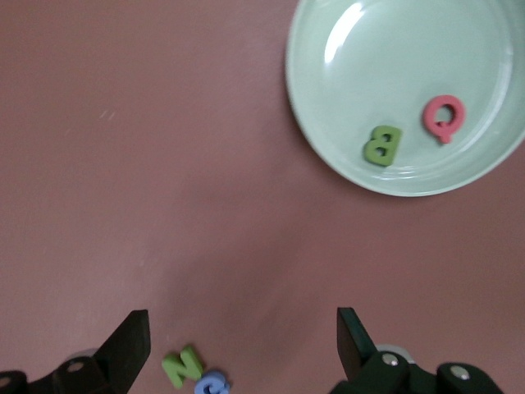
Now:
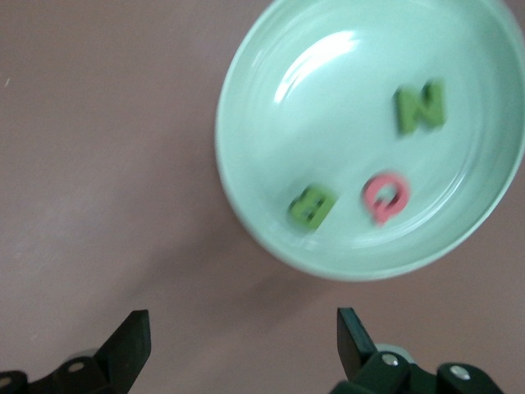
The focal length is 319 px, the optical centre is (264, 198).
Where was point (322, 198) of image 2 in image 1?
[389, 134]
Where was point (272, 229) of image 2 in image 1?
[356, 170]
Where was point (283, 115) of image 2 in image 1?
[337, 74]
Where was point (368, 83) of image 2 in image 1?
[400, 27]
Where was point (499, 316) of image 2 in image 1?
out of view
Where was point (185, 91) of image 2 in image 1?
[253, 79]
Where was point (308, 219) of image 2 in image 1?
[382, 155]
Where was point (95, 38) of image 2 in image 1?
[175, 58]
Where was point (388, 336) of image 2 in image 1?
[484, 250]
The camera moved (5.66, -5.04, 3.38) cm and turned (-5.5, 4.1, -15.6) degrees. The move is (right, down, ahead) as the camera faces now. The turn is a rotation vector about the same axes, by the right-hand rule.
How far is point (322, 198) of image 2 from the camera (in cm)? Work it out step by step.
Same point in image 1: (389, 134)
Lens distortion: small
Without the rotation = (389, 134) rotated by (5.5, -4.1, 15.6) degrees = (382, 137)
Parallax in y = 137 - 198 = -61 px
Pixels from centre = 137 - 198 = -61 px
Depth = (focal length × move down - pixels from centre × move ahead) / parallax = (319 × (-5.04) - (-61) × 3.38) / (-61) = (-1607.76 - (-206.18)) / (-61) = -1401.58 / (-61) = 23.0 cm
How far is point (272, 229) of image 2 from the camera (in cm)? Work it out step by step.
Same point in image 1: (356, 170)
Lens distortion: small
Without the rotation = (356, 170) rotated by (5.5, -4.1, 15.6) degrees = (341, 163)
Parallax in x = 341 - 272 = 69 px
Pixels from centre = 341 - 264 = 77 px
Depth = (focal length × move right - pixels from centre × move ahead) / parallax = (319 × 5.66 - 77 × 3.38) / 69 = (1805.54 - 260.26) / 69 = 1545.28 / 69 = 22.4 cm
